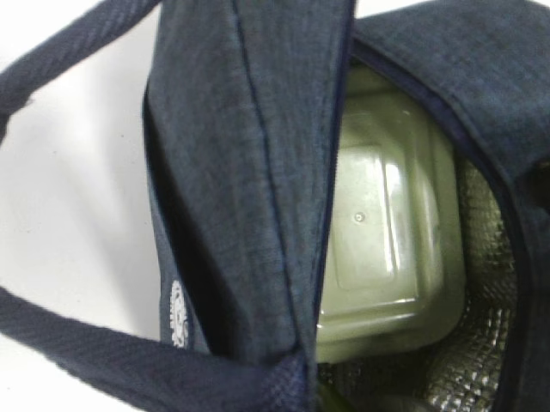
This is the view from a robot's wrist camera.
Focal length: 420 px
Prompt: Point <14, 259> — depth in inches?
Response: roughly 10.1 inches

Prompt: camera to point <83, 180> distance pls
Answer in inches.
Response: roughly 10.8 inches

Prompt: If I'm looking through this camera, how far away is point <94, 167> in inches?
Response: roughly 10.9 inches

Prompt: From the camera's point of view, is point <100, 148> more than 15 inches away? Return a boolean.
Response: false

Prompt: Work out how far point <83, 180> is from point <14, 259>. Answer in inches.
Response: roughly 2.4 inches

